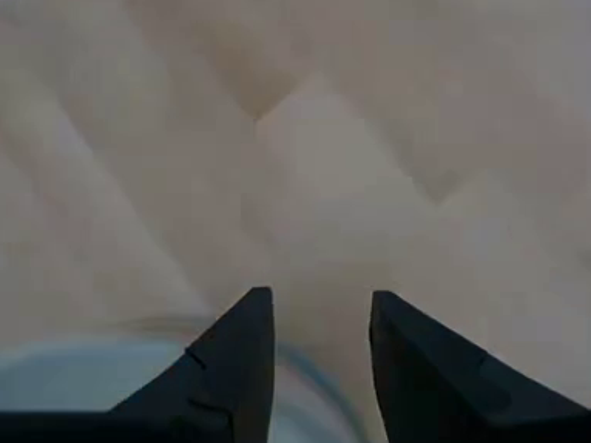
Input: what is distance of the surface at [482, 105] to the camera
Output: 27.9 centimetres
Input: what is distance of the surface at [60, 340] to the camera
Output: 28.0 centimetres
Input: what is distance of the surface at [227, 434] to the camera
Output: 6.0 centimetres
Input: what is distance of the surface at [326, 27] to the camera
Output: 29.2 centimetres
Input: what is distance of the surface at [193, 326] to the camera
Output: 27.5 centimetres
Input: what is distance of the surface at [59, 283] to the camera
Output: 28.4 centimetres
